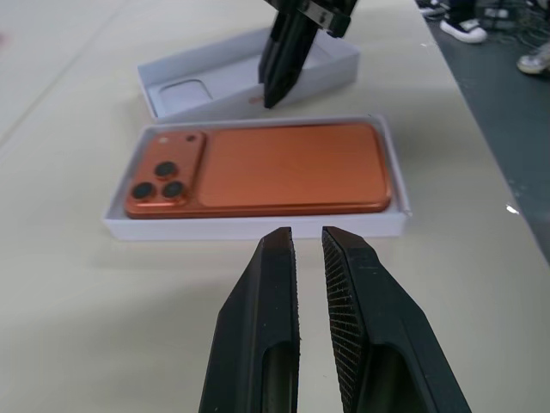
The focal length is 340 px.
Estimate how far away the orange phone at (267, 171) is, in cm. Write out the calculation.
True size ≈ 15.9 cm
Edge pixels: (133, 177), (386, 167)
Size in pixels = √((386 - 133)² + (177 - 167)²) = 253 px
Depth = focal length · true size / size in pixels = 340 · 15.9 / 253 = 21.4 cm
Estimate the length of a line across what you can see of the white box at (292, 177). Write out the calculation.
True size ≈ 18.2 cm
Edge pixels: (119, 182), (401, 175)
Size in pixels = √((401 - 119)² + (182 - 175)²) = 282 px
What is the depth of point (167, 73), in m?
0.326
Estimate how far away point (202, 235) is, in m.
0.209
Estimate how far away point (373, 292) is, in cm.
6.6
